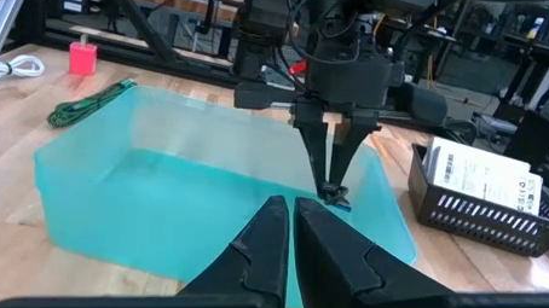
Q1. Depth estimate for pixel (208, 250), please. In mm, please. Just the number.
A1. 263

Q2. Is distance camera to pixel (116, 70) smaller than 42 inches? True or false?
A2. true

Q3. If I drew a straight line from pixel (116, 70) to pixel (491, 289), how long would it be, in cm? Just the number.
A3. 57.1

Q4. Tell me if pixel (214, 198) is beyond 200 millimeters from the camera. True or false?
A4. true

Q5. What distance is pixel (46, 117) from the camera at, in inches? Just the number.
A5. 16.5

